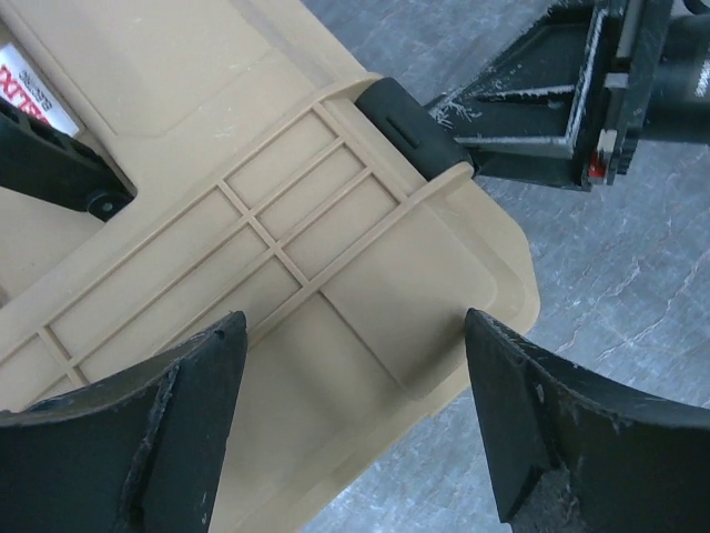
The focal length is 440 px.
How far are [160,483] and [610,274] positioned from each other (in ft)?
1.255

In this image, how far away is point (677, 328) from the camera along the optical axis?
1.180ft

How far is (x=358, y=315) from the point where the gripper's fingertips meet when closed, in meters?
0.012

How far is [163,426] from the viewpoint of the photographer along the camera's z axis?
0.286 feet

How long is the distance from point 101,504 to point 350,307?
0.103 meters

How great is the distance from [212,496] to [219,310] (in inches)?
2.68

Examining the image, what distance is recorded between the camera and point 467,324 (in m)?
0.146

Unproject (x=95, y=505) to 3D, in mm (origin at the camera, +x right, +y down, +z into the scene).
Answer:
(-42, 37, 67)

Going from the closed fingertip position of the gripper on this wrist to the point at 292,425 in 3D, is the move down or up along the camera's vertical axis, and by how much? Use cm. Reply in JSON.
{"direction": "down", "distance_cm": 3.8}

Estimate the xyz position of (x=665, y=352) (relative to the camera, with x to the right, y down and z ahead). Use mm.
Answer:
(251, 70, 356)

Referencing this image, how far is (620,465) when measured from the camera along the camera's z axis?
6.1 centimetres

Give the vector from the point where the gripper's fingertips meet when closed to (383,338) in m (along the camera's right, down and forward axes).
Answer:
(0.010, 0.006, 0.011)

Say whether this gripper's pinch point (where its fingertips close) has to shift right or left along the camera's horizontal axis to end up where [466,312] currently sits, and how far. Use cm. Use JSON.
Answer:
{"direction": "right", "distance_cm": 3.8}

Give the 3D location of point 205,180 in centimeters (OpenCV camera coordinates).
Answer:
(-6.3, -3.5, 17.6)

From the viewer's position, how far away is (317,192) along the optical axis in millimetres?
173

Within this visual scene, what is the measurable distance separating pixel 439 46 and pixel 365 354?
362 mm

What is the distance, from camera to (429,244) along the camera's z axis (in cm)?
16.4

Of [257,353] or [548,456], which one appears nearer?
[548,456]

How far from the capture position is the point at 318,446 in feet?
0.516

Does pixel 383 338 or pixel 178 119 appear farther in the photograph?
pixel 178 119

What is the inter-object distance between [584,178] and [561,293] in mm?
147

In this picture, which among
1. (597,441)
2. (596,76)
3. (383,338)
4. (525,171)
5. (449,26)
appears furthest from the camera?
(449,26)

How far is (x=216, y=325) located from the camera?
0.132m

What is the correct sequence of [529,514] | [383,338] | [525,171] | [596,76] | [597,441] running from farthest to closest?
[525,171] > [596,76] > [383,338] > [529,514] > [597,441]

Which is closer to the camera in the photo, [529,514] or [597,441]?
[597,441]

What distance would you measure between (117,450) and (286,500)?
4.07 inches

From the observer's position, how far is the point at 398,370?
0.159 m
